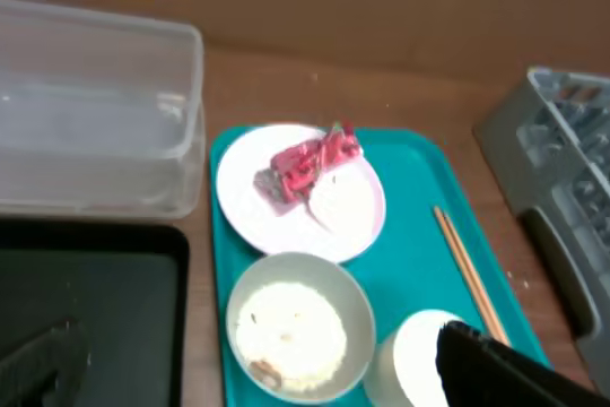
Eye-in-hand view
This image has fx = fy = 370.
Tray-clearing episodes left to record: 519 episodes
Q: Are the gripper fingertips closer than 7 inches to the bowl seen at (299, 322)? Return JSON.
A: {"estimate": false}
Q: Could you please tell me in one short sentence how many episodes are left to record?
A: There are 519 episodes left to record.
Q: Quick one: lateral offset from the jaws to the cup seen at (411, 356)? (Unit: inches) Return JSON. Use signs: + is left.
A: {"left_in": -4.0}
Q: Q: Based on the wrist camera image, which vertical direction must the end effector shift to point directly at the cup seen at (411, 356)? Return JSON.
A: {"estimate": "down"}
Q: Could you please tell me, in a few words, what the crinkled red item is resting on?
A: On a white plate
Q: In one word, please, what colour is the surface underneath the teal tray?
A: Brown
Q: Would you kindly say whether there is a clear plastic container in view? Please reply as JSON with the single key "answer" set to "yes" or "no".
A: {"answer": "yes"}
